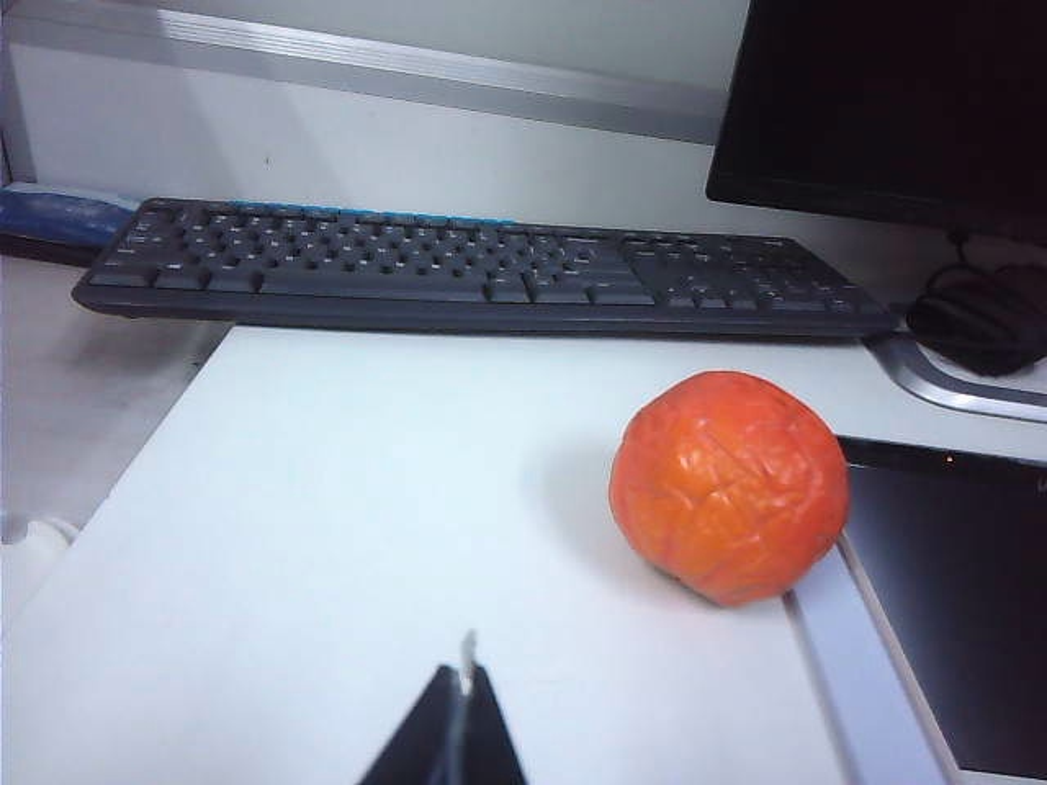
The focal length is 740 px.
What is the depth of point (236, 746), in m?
0.189
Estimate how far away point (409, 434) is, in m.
0.314
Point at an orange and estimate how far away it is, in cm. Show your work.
Position in the image: (728, 475)
Edges: (632, 419), (826, 549)
Apparent span = √((826 - 632)² + (549 - 419)²) = 234 px
Actual span ≈ 7.2 cm
Distance from the camera = focal length × actual span / apparent span = 740 × 7.2 / 234 = 22.8 cm
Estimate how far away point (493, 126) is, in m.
0.540
